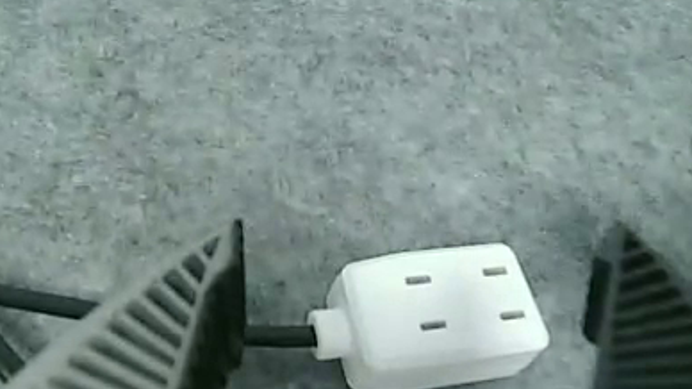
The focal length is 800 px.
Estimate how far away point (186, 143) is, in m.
0.23
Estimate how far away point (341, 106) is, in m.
0.25
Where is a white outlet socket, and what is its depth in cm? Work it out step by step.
Pixel: (434, 316)
Edge pixels: (315, 337), (533, 302)
Size in the image = √((533 - 315)² + (337 - 302)²) = 221 px
Physical size ≈ 5.5 cm
Depth = focal length × physical size / size in the image = 800 × 5.5 / 221 = 19.9 cm
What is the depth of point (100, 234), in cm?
20.1
